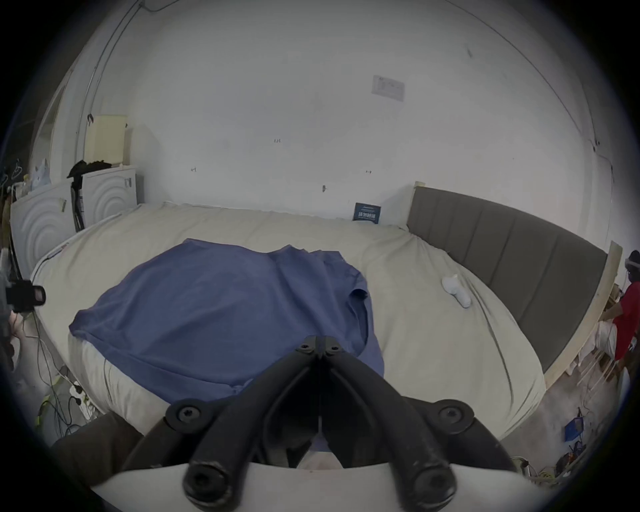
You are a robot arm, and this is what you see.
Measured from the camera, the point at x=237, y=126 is 996 mm away.
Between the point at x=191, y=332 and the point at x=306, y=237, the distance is 555 mm.
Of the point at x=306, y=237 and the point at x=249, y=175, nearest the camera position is the point at x=306, y=237.
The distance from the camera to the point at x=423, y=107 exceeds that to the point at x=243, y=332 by 618 mm.
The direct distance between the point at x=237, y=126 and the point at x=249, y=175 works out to 362 mm.
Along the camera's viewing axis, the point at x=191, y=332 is 259 mm out.
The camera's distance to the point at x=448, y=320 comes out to 370 mm.
